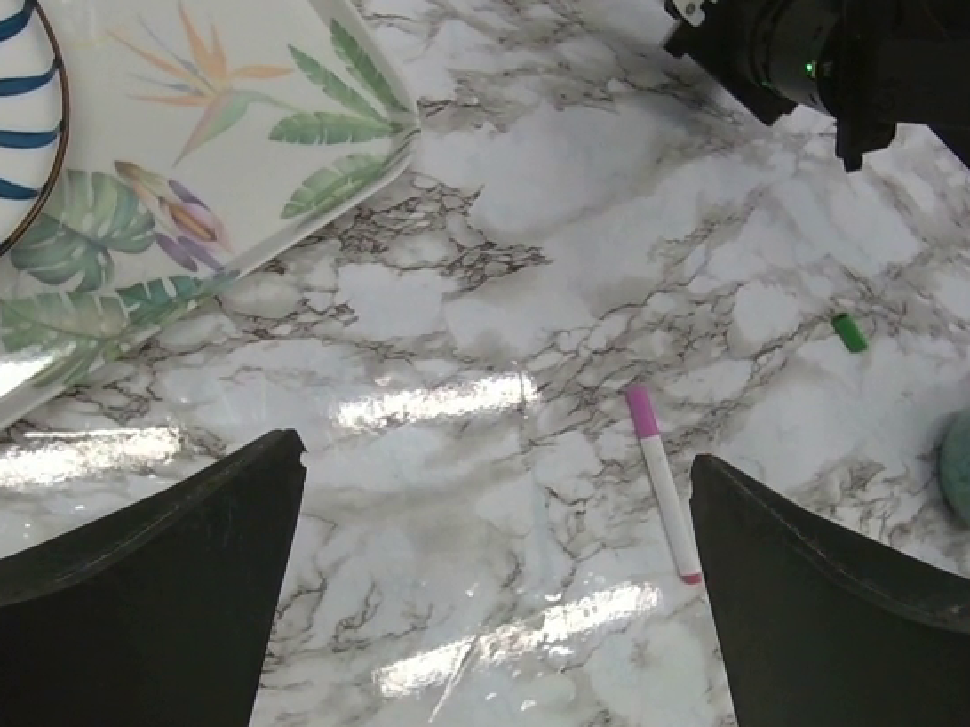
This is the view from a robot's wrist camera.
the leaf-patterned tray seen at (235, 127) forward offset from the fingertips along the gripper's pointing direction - 0.231 metres
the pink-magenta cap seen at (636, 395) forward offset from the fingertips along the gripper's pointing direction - 0.183 metres
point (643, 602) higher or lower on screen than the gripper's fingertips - lower
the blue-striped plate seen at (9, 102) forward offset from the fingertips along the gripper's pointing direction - 0.189 metres
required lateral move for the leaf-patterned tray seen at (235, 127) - left
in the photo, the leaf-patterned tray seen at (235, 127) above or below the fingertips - above
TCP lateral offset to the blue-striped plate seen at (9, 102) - left 0.204 metres
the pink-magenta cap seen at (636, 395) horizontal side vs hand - right
